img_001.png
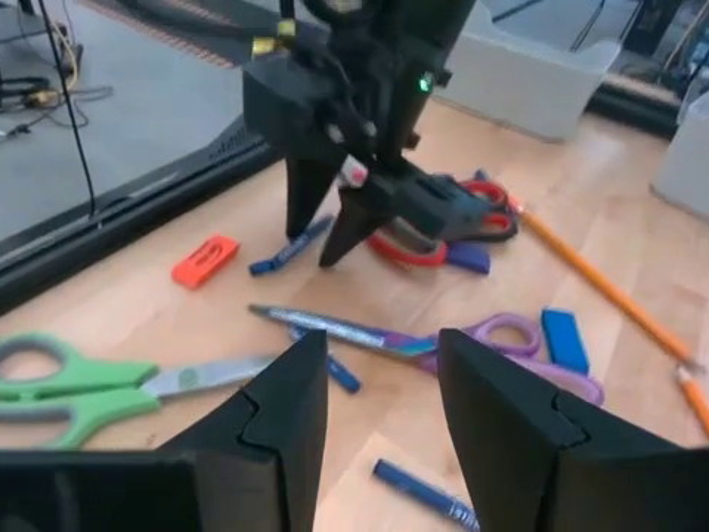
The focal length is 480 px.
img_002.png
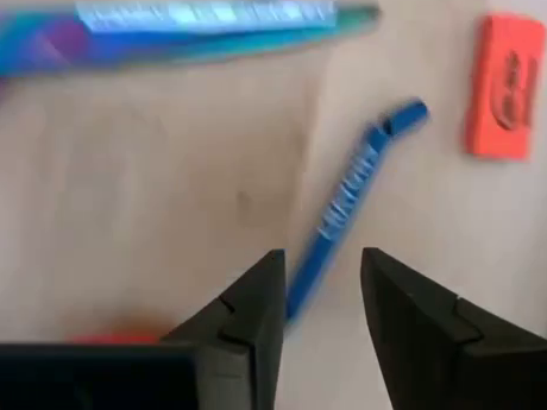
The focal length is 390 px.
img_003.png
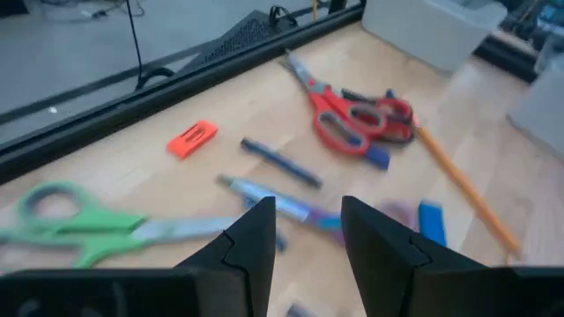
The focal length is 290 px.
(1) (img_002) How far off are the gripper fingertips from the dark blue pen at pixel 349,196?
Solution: 3 cm.
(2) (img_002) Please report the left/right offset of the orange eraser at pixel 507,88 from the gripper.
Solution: 6 cm to the right.
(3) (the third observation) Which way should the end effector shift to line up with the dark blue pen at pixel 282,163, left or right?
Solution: Left.
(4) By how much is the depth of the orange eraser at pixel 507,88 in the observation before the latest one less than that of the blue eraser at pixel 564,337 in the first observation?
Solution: 18 cm.
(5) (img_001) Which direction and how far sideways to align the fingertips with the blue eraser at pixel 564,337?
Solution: 13 cm to the right.
